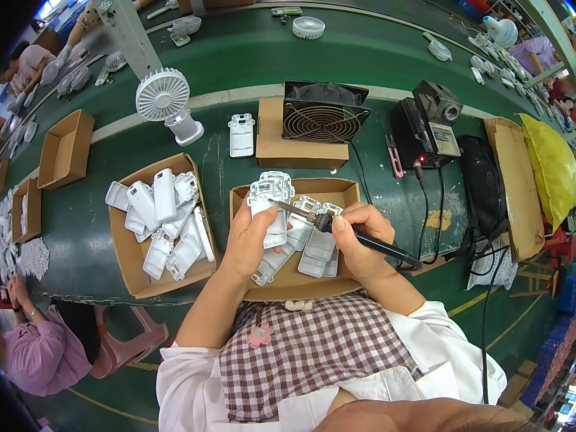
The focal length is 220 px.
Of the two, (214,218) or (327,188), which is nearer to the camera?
(327,188)

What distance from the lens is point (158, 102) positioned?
26.5 centimetres

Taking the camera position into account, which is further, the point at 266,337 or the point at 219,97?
the point at 219,97

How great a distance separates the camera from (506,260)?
3.327 feet

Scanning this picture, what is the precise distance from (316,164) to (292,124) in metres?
0.115

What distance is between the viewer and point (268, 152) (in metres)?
0.373

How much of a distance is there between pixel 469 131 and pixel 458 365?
669 millimetres

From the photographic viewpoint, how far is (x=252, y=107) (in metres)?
0.423

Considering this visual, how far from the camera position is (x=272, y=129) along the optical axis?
379mm

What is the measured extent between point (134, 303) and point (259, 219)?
374 mm

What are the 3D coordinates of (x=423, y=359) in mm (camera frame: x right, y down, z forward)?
(162, 175, 190)

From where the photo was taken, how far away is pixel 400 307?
12.53 inches

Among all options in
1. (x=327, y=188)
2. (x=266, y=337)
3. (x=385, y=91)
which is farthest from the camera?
(x=385, y=91)

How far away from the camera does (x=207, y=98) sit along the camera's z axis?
1.397ft

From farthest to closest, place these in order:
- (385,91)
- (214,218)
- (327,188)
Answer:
(385,91), (214,218), (327,188)

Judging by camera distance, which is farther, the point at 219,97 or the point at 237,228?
the point at 219,97

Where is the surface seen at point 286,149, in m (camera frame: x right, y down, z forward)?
(-0.004, -0.115, 0.373)

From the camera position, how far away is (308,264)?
0.383 m

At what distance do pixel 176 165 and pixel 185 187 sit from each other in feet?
0.156

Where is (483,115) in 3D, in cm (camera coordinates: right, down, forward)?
(68.2, -37.1, 49.5)

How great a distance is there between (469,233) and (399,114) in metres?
0.357

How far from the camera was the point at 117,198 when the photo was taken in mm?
331

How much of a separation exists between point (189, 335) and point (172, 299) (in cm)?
11.9
